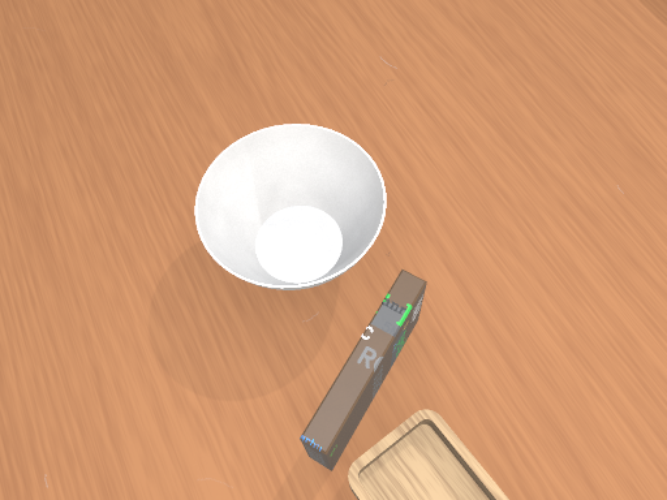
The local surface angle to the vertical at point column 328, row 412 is 90°.
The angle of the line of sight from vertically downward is 27°.
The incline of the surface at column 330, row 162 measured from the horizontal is 65°.
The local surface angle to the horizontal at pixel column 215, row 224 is 66°.
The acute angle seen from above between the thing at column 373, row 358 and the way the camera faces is 36°.
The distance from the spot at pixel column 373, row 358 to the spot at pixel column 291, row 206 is 11.2 cm.
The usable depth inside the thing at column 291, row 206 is 4.1 cm.
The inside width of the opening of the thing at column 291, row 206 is 8.3 cm.
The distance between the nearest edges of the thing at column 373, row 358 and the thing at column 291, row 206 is 1.7 cm.
